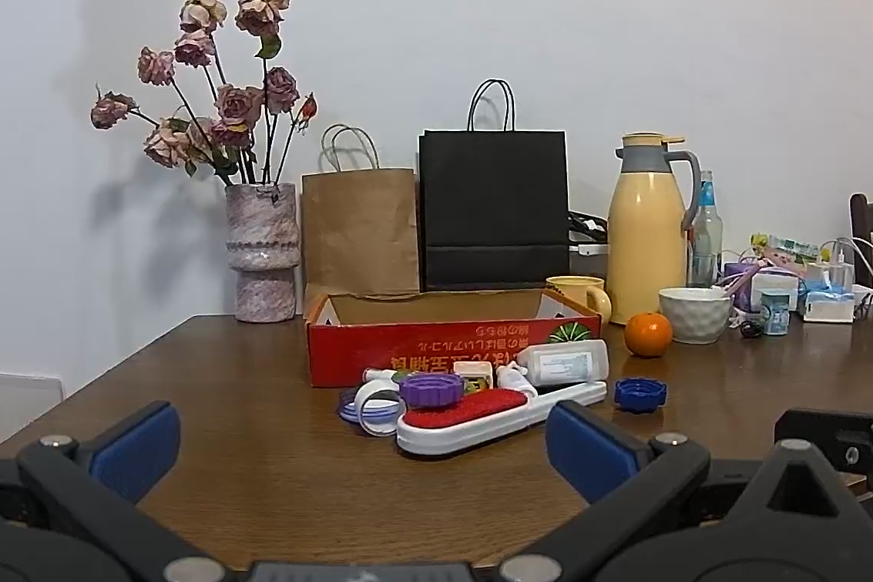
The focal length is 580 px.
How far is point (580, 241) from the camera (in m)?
0.977
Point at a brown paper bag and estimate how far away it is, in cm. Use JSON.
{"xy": [357, 217], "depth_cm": 102.5}
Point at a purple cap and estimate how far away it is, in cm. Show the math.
Location: (430, 391)
Edge pixels: (400, 390), (464, 390)
Span in the image = 464 − 400 = 64 px
Actual span ≈ 5.3 cm
Distance = focal length × actual span / span in the image = 580 × 5.3 / 64 = 48.0 cm
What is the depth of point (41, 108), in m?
1.078
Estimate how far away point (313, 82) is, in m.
1.064
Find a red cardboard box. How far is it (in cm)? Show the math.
Location: (426, 332)
Edge pixels: (308, 342), (599, 333)
Span in the image = √((599 − 308)² + (342 − 333)²) = 291 px
Actual span ≈ 32.7 cm
Distance = focal length × actual span / span in the image = 580 × 32.7 / 291 = 65.2 cm
